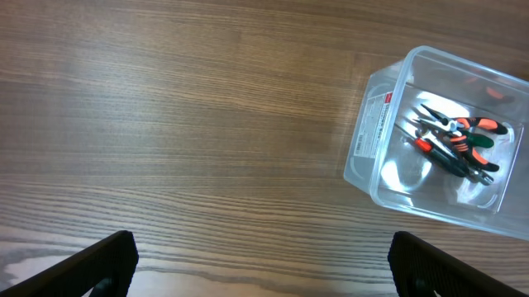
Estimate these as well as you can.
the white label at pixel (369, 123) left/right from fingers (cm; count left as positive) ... -13.3
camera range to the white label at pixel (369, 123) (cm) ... 34.3
